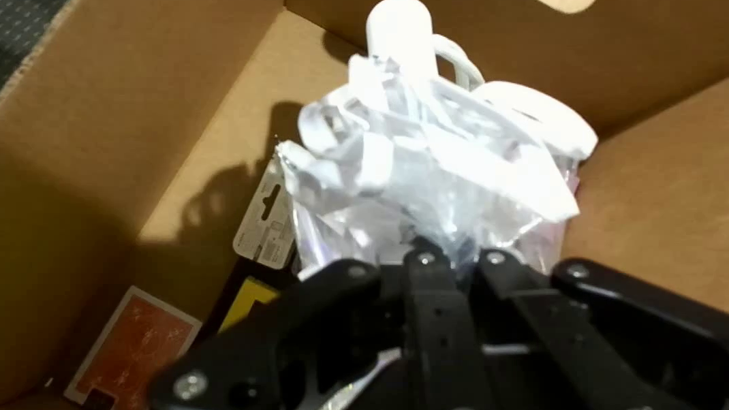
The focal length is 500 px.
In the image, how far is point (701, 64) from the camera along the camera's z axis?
0.33m

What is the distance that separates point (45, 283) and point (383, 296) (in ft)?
0.84

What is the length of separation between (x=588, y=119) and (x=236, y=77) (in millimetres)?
308

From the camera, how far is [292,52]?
0.47 m

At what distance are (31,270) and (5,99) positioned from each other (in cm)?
12.4

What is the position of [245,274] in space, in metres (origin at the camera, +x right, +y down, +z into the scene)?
(-0.100, 0.058, 0.416)

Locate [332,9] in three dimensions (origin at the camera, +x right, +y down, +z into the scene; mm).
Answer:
(-29, -176, 444)

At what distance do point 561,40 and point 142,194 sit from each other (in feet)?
1.06

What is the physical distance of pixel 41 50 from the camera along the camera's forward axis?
181 mm

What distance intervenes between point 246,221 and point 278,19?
0.20m

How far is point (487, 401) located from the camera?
0.07 meters

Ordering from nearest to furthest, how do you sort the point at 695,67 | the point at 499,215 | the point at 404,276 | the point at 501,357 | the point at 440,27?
the point at 501,357 < the point at 404,276 < the point at 499,215 < the point at 695,67 < the point at 440,27

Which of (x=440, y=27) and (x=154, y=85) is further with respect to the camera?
(x=440, y=27)

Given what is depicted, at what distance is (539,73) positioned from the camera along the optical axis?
0.39m

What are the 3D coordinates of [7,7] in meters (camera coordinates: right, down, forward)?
(-0.771, -0.428, 1.042)

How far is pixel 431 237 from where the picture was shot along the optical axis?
14.6 centimetres

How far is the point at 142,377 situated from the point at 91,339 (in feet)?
0.17

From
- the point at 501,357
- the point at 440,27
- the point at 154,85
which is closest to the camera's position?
the point at 501,357

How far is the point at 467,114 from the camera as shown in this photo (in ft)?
0.52

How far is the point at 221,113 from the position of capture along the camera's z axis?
449mm

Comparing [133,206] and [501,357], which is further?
[133,206]

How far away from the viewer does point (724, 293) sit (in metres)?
0.25

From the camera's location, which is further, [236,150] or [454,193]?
[236,150]
